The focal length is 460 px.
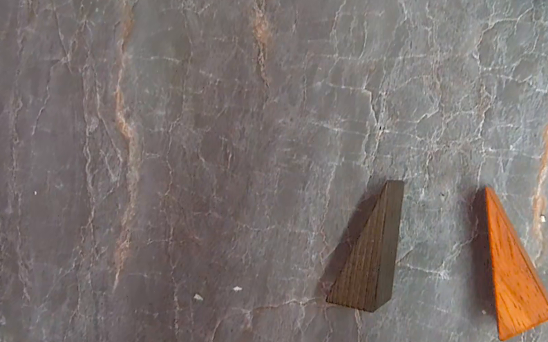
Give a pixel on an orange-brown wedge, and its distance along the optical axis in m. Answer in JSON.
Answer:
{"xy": [514, 269], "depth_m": 0.178}

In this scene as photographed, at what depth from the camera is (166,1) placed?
1.046ft

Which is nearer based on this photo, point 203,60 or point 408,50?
point 408,50

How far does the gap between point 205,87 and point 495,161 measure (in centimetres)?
17.6

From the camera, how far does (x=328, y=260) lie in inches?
10.09

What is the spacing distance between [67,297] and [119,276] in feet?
0.162

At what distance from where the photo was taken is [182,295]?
0.307 meters

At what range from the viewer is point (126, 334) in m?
0.330

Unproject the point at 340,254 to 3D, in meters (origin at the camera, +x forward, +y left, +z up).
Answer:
(0.253, -0.038, -0.044)

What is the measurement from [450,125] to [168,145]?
0.176 m

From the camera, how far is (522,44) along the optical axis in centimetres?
20.7

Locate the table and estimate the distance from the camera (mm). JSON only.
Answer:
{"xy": [153, 83], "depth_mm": 323}

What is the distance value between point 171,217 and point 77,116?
0.099m

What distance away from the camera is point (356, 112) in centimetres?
25.1

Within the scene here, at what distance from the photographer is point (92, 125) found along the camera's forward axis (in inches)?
13.73

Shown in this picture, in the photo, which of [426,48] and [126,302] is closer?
[426,48]

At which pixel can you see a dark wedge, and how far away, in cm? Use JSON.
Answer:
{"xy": [370, 256], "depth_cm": 21.4}

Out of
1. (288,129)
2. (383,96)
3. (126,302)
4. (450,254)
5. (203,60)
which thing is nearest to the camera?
(450,254)

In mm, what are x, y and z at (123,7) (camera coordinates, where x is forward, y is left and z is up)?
(336, 90, 96)

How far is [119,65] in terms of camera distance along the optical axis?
0.338m
